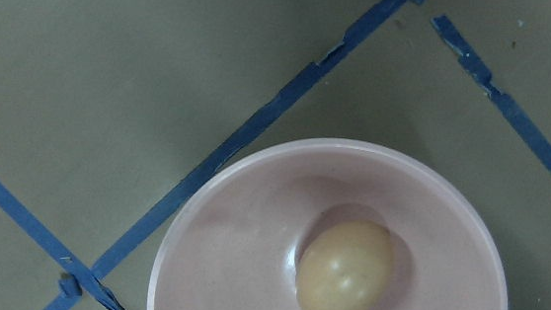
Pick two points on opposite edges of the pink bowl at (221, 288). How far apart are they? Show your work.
Physical span ≈ 14.5 cm
Edge pixels: (151, 278), (504, 278)
Apparent span = 504 - 151 = 353 px
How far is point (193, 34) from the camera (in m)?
0.24
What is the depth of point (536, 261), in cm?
26.1
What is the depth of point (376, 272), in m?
0.23
